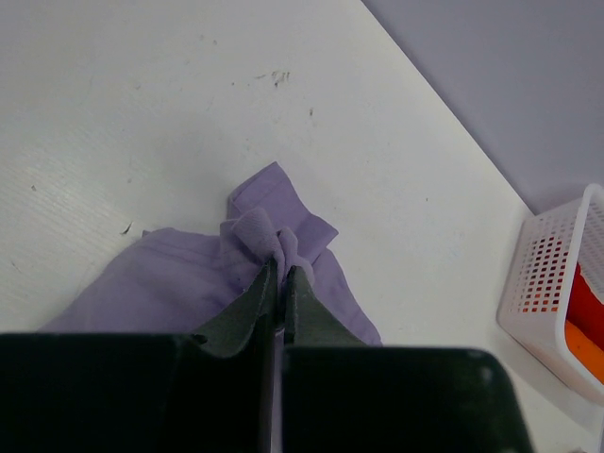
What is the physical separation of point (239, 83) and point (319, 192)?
0.138m

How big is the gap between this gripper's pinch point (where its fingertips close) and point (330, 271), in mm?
255

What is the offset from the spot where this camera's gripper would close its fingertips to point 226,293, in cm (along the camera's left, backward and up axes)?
(5.7, -16.4, -3.8)

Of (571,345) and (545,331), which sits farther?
(571,345)

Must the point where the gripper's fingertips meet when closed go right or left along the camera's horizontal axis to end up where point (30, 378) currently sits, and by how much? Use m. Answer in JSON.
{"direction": "left", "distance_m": 0.017}

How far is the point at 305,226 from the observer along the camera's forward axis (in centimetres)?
39.0

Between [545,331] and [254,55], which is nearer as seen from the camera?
[254,55]

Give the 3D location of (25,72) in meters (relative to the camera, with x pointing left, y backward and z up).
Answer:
(0.206, -0.273, 0.117)

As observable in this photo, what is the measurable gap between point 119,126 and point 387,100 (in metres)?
0.319

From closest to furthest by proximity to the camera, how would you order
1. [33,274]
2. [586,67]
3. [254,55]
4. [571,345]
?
[33,274], [254,55], [586,67], [571,345]

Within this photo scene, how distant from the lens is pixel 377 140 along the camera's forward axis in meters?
0.453

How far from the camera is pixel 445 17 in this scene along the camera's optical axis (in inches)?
17.15

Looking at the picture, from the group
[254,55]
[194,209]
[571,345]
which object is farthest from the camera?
[571,345]

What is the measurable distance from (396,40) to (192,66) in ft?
0.955

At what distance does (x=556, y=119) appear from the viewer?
0.478 m

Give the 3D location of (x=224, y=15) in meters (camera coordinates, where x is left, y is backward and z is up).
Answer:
(0.076, -0.362, 0.211)

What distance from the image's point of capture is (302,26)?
410 mm

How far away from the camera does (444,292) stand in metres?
0.493

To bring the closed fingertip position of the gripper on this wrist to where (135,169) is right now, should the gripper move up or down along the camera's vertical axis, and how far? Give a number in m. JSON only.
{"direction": "up", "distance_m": 0.067}

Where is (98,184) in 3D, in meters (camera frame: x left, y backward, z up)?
(0.161, -0.292, 0.035)

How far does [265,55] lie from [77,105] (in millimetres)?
187

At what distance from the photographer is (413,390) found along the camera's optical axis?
0.102ft

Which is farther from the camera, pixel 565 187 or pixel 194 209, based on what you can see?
pixel 565 187

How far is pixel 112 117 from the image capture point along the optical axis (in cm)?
30.1

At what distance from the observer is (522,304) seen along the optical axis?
513mm

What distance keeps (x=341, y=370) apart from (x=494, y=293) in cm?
59.9

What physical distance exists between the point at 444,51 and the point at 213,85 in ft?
1.013
